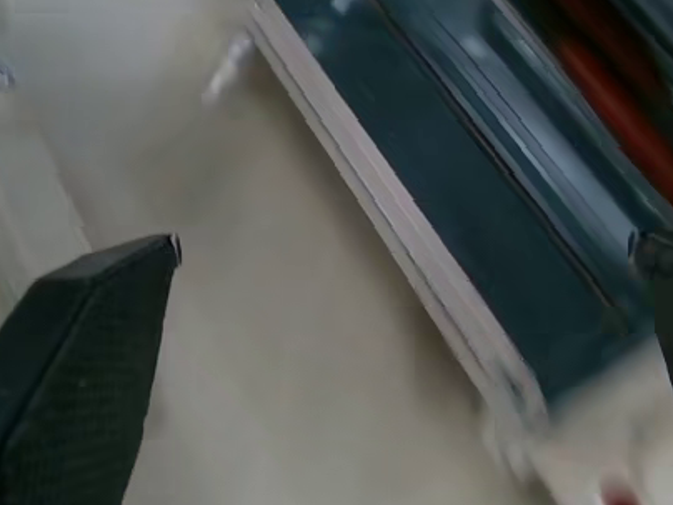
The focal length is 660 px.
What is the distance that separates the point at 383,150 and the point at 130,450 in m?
0.250

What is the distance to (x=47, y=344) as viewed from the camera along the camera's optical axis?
69mm

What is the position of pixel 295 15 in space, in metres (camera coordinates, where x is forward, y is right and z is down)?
(0.323, -0.020, -0.119)

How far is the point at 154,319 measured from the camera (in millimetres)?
96

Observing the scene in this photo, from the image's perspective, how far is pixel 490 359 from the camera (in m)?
0.264

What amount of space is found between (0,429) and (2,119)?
0.805 feet

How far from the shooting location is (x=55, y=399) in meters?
0.067

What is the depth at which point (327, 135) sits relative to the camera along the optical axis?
0.289 m

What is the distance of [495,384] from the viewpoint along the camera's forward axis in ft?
0.860

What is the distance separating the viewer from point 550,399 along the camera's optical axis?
259 millimetres

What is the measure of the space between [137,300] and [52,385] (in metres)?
0.023

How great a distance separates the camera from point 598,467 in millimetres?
245

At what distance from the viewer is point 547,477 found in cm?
25.8

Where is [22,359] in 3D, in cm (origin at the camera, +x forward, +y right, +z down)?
(6.8, -3.1, 1.0)

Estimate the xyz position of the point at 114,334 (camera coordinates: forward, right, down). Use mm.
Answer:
(81, -26, 10)
